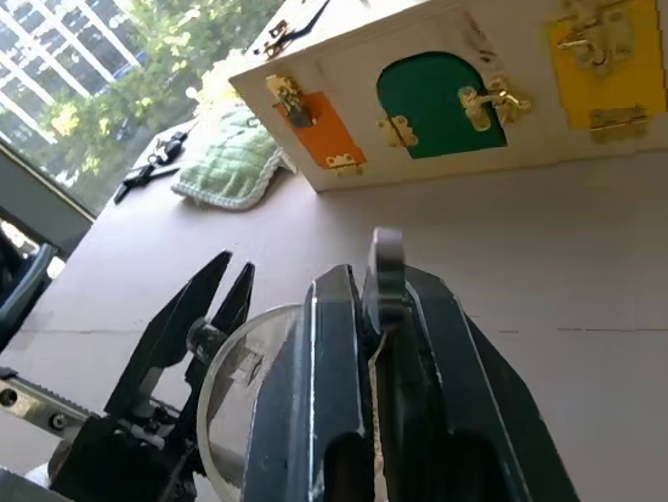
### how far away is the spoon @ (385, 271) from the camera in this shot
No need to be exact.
Maybe 7 centimetres.

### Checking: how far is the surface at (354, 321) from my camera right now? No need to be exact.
7 centimetres.

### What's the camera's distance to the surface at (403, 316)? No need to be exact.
I'd say 8 centimetres.

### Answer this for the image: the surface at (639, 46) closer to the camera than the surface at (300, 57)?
Yes.

